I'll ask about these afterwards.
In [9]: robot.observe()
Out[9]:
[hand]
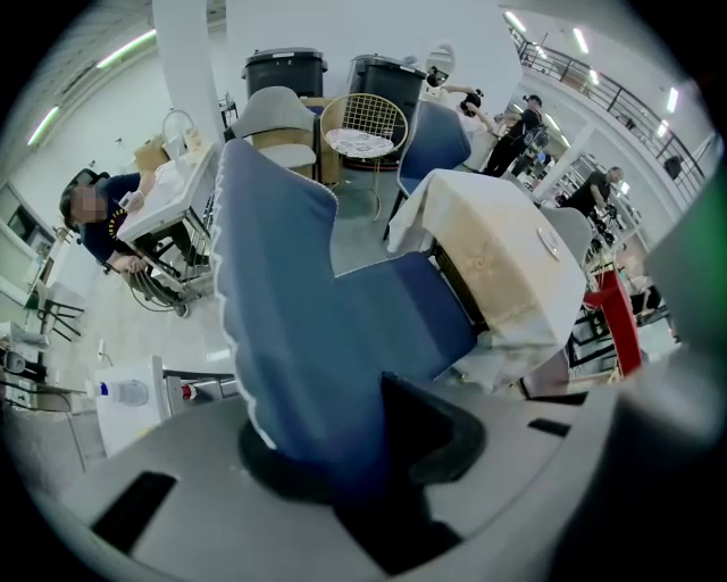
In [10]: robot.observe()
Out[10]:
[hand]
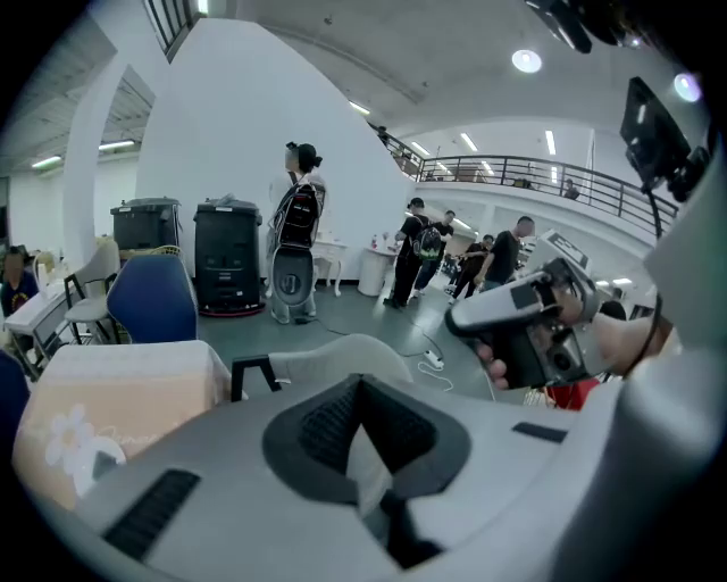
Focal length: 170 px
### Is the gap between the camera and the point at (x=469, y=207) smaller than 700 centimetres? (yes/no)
Yes.

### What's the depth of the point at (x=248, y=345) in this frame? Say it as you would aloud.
One hundred twenty-one centimetres.

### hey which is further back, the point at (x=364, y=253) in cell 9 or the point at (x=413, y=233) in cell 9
The point at (x=364, y=253) in cell 9.

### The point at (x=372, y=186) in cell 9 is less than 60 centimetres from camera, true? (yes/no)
No.

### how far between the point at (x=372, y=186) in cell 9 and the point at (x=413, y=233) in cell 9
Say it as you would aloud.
One hundred three centimetres.

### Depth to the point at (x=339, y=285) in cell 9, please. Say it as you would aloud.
Forty-seven centimetres.

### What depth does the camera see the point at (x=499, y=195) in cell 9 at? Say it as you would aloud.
Forty-seven centimetres.

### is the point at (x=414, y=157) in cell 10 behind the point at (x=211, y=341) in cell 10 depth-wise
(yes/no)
Yes.

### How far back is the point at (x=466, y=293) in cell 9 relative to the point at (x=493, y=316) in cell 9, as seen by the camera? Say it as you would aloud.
Twenty centimetres.

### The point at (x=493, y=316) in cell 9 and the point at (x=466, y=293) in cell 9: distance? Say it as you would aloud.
Twenty-two centimetres.

